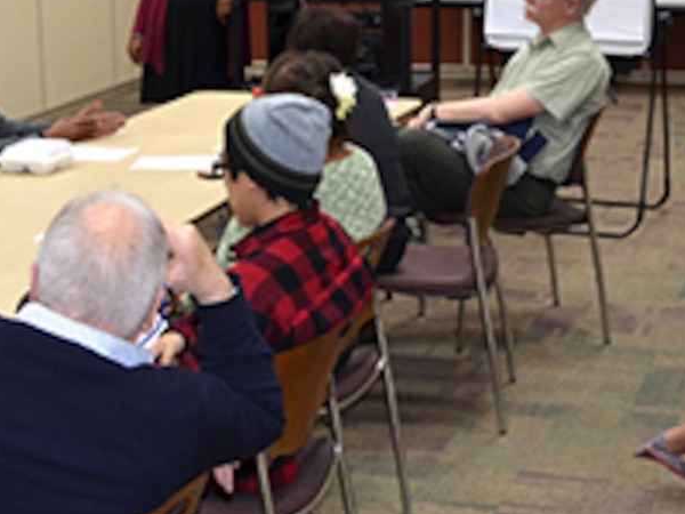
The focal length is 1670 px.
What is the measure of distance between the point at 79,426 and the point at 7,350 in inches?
5.6

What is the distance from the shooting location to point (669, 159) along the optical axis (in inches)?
327

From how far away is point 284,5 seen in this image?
7638mm

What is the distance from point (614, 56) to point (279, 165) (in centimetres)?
542

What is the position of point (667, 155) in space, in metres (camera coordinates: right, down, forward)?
(1.36, -0.42, 7.33)

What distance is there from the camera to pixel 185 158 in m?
4.84

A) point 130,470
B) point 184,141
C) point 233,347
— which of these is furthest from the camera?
point 184,141

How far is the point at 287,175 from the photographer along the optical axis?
3.24m

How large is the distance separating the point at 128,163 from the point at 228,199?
1295 mm

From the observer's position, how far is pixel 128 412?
2192 mm

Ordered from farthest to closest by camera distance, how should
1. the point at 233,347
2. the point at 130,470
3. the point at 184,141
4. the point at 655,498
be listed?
1. the point at 184,141
2. the point at 655,498
3. the point at 233,347
4. the point at 130,470

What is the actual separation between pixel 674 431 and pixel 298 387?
166 centimetres

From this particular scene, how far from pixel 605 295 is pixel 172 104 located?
1.66 metres

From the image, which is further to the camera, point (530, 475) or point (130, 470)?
point (530, 475)

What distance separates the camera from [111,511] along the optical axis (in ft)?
7.08

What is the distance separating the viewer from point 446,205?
531 centimetres

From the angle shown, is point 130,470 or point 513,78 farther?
point 513,78

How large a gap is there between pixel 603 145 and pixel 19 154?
14.9ft

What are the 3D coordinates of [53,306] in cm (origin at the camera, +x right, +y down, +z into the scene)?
(-40, 7, 230)

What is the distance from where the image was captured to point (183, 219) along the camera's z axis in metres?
4.01

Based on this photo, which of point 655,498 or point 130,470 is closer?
point 130,470

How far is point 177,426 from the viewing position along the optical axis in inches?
87.7

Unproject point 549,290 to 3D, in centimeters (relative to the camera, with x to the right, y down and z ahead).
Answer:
(74, 13, 620)
